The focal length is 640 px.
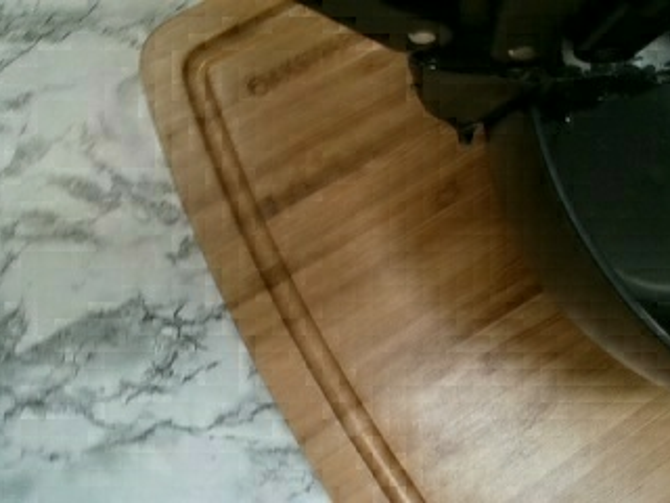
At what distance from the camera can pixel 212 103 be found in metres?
0.24

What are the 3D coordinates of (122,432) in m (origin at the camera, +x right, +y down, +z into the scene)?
(-0.076, 0.065, 0.239)

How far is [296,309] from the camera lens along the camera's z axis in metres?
0.23

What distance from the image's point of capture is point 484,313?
226 millimetres

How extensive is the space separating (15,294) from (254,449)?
0.349ft

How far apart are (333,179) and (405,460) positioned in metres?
0.10

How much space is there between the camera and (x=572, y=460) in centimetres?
21.6

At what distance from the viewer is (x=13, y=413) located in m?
0.24

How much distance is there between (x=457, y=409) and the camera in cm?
22.0

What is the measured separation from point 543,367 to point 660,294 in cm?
4.7

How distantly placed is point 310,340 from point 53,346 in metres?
0.10

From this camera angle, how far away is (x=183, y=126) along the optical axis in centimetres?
24.0

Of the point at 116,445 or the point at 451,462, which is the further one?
the point at 116,445

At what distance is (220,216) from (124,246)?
4.4 cm

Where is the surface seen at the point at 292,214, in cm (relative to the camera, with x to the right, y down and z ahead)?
(-1.5, -1.3, 23.3)

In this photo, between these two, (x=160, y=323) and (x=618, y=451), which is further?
(x=160, y=323)

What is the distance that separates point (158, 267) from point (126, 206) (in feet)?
0.09

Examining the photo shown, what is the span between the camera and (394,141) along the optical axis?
237 millimetres

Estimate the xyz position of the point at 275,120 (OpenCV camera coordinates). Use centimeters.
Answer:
(-2.2, -4.8, 23.9)

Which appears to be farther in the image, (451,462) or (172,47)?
(172,47)

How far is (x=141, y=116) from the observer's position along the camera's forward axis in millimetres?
261
